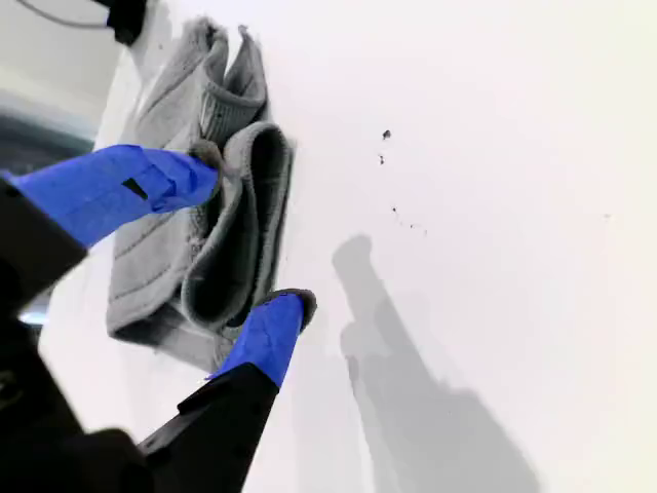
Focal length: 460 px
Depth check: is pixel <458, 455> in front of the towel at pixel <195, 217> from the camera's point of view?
Yep

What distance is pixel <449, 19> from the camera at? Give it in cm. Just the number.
13.9

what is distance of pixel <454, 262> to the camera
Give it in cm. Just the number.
11.7

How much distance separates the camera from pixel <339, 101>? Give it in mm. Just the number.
172

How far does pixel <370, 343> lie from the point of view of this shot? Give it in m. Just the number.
0.134

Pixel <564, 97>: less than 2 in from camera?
Nope

